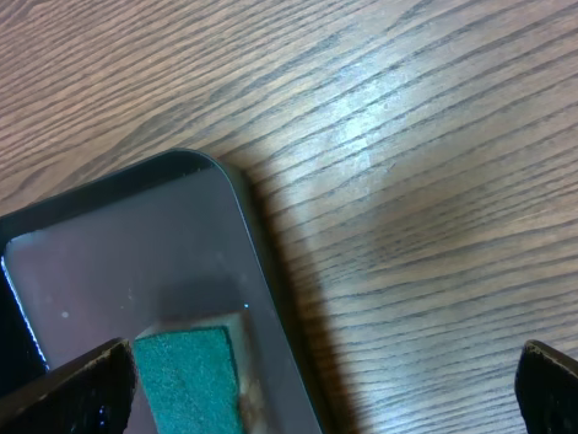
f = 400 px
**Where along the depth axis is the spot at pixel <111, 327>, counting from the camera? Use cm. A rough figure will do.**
25 centimeters

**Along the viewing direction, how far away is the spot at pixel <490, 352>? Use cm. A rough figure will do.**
20 centimeters

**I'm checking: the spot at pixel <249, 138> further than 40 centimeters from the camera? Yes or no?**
no

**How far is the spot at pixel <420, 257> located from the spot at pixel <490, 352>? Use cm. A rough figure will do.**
6 centimeters

